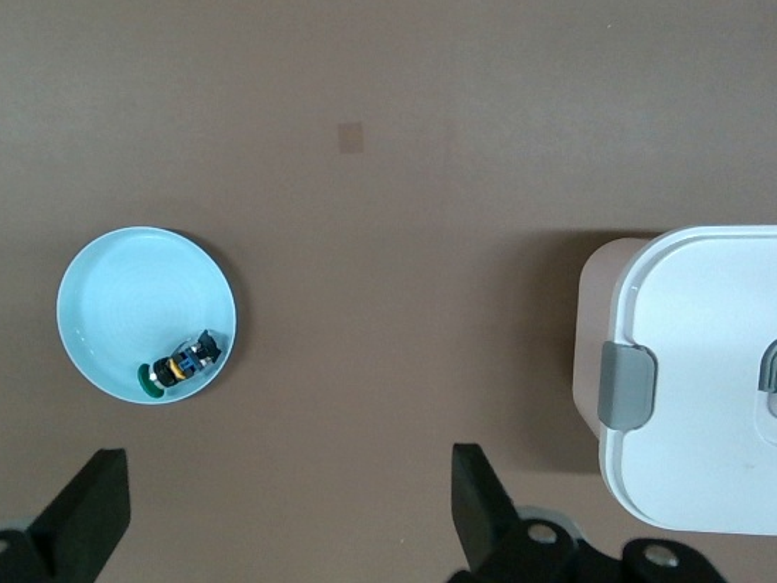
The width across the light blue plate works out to 0.18 metres.
